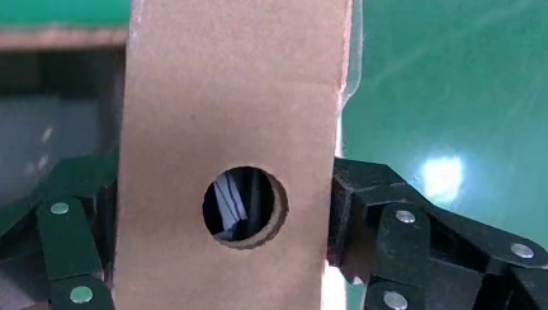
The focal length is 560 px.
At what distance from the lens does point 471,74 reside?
30.29 inches

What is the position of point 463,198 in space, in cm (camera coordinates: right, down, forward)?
(25.1, 5.8, 80.3)

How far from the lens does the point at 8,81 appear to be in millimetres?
538

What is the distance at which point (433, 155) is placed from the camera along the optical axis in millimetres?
767

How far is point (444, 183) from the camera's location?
78.4 cm

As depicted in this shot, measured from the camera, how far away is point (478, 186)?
0.811 m

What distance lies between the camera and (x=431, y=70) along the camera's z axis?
74.1 centimetres

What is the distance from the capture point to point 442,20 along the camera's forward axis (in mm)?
734

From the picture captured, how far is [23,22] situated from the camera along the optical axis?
51.3 cm

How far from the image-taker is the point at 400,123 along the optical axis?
73.6cm
